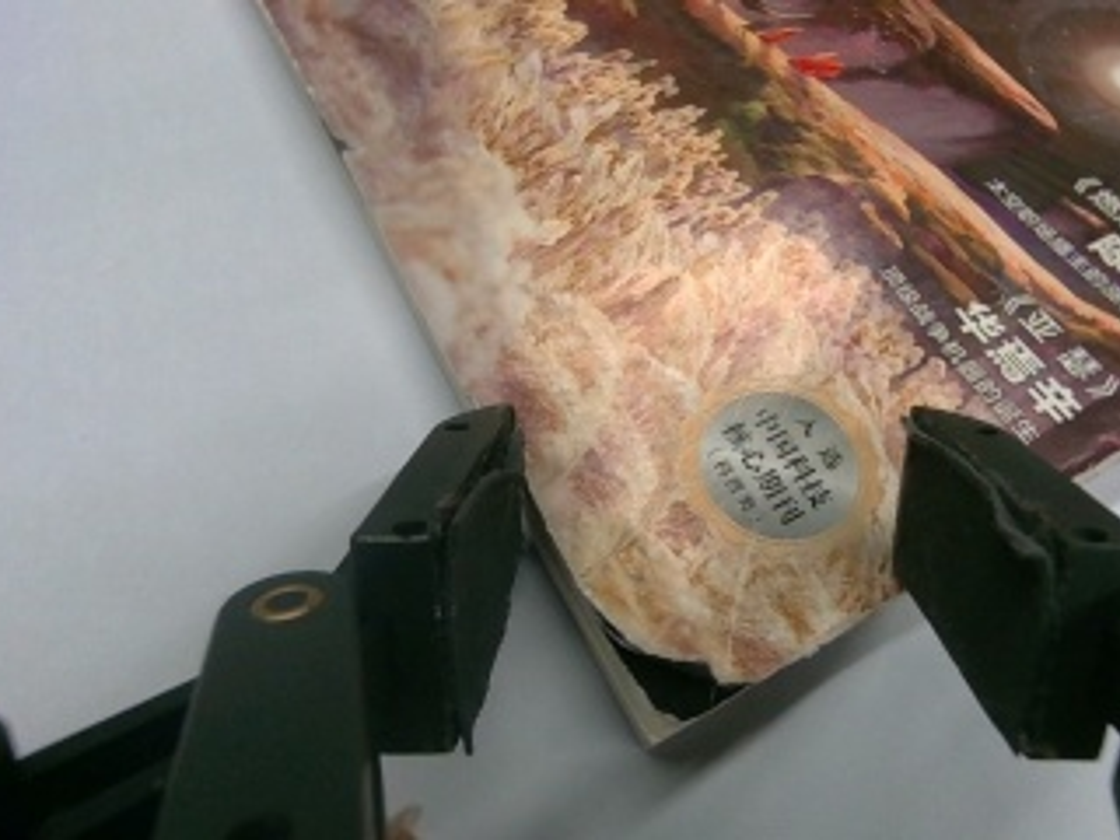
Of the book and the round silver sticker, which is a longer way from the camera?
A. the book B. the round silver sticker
A

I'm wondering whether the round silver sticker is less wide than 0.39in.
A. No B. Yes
A

